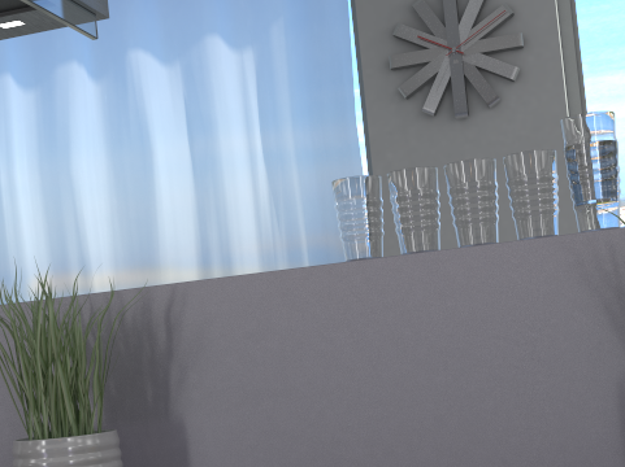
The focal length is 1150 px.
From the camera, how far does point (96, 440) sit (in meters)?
1.51

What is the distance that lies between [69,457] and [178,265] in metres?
3.35

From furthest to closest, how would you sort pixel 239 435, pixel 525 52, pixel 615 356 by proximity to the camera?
1. pixel 525 52
2. pixel 239 435
3. pixel 615 356

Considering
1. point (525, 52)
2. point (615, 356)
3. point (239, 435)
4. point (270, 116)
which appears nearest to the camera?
point (615, 356)

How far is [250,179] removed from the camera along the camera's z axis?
15.5ft

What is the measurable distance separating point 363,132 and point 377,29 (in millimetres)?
466

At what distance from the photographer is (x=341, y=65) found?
15.4ft

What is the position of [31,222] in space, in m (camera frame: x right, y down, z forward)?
(-1.22, -0.05, 4.98)

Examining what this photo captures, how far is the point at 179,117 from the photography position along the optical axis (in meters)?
4.82

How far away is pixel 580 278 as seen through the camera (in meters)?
1.53

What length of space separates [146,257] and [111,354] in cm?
320

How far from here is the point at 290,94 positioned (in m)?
4.79

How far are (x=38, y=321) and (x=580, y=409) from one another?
2.38ft

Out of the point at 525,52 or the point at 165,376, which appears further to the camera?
the point at 525,52

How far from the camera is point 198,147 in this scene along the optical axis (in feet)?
15.7

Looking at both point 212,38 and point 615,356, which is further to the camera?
point 212,38

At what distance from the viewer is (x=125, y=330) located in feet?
5.51

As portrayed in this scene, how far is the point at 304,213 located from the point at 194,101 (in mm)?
660

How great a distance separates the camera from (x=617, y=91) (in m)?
4.62

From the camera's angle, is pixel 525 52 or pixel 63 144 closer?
pixel 525 52

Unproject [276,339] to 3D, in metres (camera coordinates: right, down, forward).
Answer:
(-0.05, 0.15, 1.62)

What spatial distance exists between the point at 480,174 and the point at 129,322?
55 cm

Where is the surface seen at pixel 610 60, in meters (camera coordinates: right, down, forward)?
(1.16, -0.67, 4.64)
